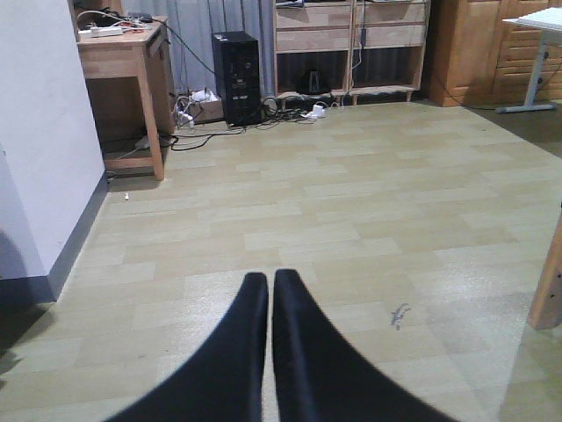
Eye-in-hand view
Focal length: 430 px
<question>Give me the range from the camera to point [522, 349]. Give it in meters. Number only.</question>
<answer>1.3</answer>
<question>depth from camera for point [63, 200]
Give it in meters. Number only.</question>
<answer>1.6</answer>
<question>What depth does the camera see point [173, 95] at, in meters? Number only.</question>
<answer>3.1</answer>
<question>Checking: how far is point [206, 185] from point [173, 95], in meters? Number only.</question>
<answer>1.1</answer>
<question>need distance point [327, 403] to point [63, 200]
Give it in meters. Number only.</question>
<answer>1.8</answer>
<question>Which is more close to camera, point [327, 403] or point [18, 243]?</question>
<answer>point [327, 403]</answer>
